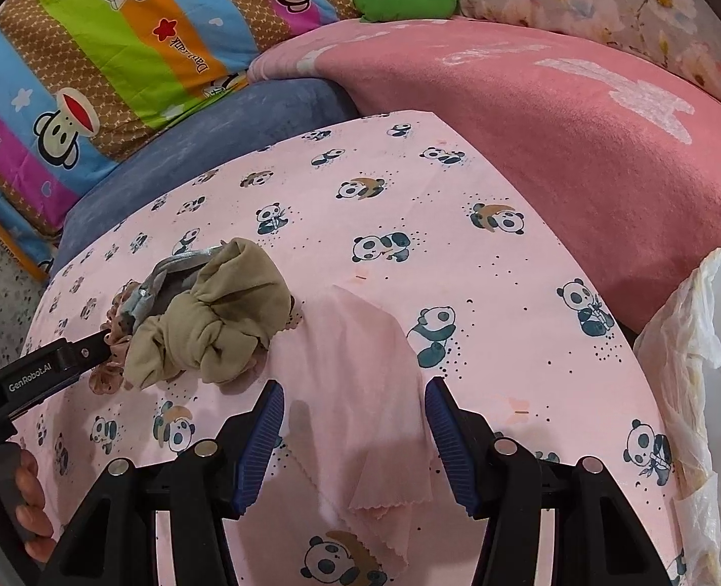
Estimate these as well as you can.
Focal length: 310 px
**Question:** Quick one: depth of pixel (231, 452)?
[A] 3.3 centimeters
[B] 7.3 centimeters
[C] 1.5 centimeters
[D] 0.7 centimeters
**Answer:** [B] 7.3 centimeters

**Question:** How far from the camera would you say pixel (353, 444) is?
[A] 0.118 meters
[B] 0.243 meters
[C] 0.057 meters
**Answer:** [A] 0.118 meters

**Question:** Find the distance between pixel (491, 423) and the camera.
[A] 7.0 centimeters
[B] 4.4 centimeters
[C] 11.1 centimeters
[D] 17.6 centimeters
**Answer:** [C] 11.1 centimeters

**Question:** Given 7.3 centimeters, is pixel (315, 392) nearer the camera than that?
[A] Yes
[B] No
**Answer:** [B] No

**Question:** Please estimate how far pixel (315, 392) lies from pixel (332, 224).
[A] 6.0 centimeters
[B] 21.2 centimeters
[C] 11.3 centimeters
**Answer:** [C] 11.3 centimeters

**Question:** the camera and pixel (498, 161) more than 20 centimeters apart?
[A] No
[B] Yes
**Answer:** [B] Yes

